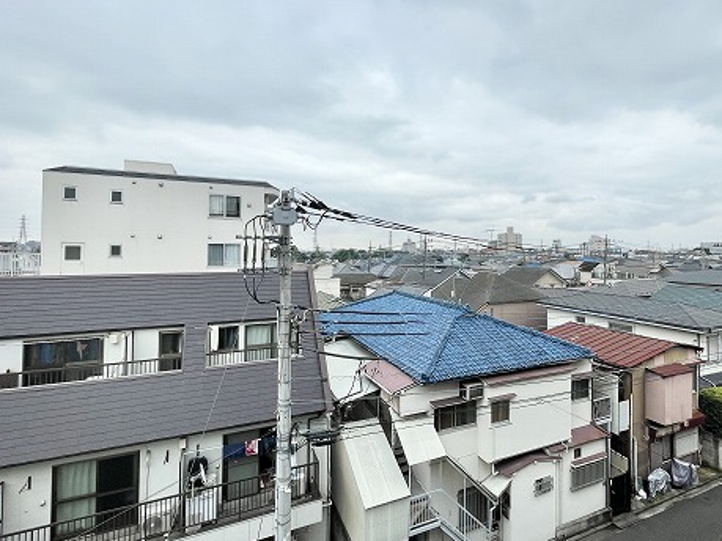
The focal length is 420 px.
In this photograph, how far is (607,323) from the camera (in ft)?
66.3

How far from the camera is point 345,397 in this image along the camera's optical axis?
39.7 ft

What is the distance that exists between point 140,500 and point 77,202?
18360 mm

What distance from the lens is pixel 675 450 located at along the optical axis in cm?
1447

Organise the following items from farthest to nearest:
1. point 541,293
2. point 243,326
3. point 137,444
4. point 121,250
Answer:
point 541,293, point 121,250, point 243,326, point 137,444

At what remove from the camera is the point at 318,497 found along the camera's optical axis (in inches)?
406

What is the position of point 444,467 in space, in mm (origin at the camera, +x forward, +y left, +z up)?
(11409, -2313, -5297)

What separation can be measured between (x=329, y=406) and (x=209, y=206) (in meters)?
17.3

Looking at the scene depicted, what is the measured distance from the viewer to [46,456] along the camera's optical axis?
911 centimetres

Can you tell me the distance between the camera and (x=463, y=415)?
11308 millimetres

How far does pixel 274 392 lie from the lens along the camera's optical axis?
10902 millimetres

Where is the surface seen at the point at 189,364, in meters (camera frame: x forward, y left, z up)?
(10.84, 4.10, -2.24)

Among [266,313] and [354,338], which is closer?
[266,313]

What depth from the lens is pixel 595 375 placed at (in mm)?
12804

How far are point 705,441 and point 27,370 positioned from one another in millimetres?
21730

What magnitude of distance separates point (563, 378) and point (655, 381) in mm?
4406

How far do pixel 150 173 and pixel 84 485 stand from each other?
1821cm

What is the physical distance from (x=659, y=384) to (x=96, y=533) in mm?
15946

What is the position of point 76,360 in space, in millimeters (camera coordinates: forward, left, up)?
(10480, 6447, -2031)

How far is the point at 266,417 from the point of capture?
10421 millimetres

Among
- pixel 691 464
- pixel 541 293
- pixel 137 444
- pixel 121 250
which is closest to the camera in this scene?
pixel 137 444

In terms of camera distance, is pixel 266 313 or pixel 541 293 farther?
pixel 541 293

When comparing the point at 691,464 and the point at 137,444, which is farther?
the point at 691,464
